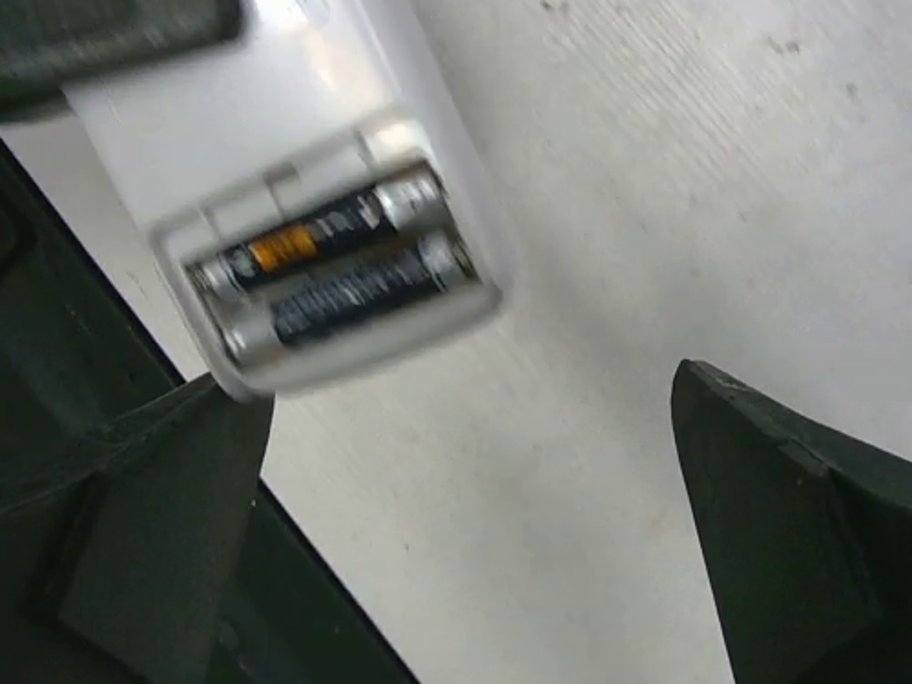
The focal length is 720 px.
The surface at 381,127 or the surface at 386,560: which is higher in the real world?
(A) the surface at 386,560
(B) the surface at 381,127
B
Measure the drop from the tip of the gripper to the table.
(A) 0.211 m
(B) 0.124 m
B
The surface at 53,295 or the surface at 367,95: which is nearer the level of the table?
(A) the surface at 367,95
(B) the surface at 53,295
B
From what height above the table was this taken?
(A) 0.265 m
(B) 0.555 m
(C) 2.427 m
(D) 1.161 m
A
